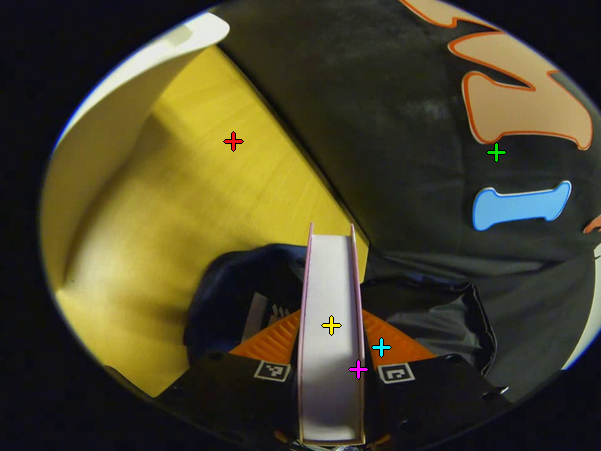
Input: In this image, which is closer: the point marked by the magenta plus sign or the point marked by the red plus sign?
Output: the point marked by the magenta plus sign
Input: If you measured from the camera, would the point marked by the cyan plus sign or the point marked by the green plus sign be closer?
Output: the point marked by the cyan plus sign
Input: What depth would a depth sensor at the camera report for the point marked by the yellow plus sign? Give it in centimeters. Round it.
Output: approx. 10 cm
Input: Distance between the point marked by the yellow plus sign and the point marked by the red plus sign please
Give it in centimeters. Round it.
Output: approx. 29 cm
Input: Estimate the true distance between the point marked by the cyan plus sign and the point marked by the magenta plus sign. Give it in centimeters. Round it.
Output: approx. 2 cm
